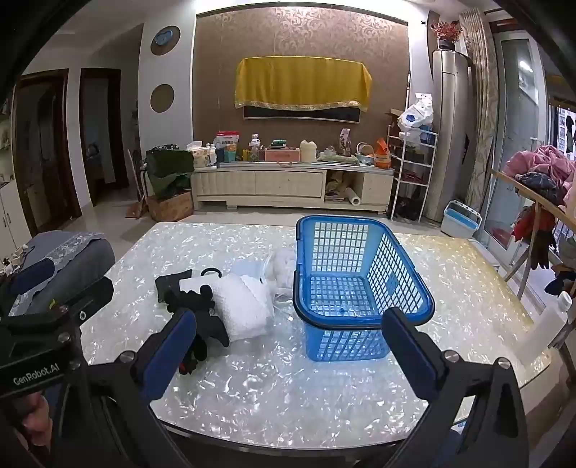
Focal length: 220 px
Query: Order point (292, 325) and point (288, 399) by distance to the camera: which is closest?
Result: point (288, 399)
Query: i need the depth for point (179, 172)
[centimetres]
Result: 133.8
Query: Please compute the straight-line distance between point (335, 253) and point (392, 278). [centimetres]
Result: 12.2
